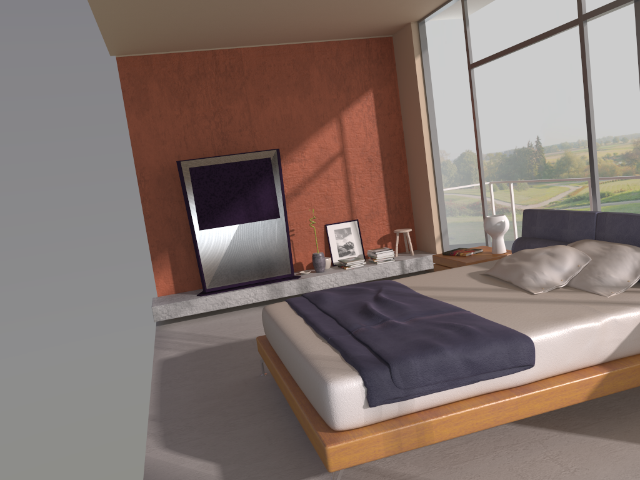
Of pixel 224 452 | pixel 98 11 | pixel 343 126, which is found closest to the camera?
pixel 224 452

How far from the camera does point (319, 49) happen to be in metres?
7.08

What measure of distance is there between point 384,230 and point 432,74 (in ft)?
57.5

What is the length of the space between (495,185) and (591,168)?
1922 cm

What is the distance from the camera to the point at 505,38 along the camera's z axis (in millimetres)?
21833

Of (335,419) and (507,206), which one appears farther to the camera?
(507,206)

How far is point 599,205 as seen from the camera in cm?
445

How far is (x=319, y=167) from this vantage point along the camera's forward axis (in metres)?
7.20

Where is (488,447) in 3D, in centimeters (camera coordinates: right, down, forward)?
(86, 106, 283)

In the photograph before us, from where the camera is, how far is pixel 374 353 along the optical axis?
2.75 m

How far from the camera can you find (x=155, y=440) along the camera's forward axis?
3443 mm

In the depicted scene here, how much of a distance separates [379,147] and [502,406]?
516cm

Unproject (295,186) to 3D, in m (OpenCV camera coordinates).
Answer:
(-0.32, -0.69, 7.14)

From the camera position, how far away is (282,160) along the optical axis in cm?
706

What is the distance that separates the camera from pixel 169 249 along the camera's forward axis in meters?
6.78

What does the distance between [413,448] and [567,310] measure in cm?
119

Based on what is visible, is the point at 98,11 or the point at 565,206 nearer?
the point at 98,11

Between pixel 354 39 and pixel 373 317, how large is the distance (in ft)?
16.4

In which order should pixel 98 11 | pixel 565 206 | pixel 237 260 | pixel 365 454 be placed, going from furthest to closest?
1. pixel 565 206
2. pixel 237 260
3. pixel 98 11
4. pixel 365 454

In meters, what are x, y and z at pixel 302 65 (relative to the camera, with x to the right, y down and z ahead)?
(-0.23, -2.22, 7.03)

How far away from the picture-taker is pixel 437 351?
103 inches

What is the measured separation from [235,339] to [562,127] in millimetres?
19819

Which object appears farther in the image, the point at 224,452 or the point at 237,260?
the point at 237,260
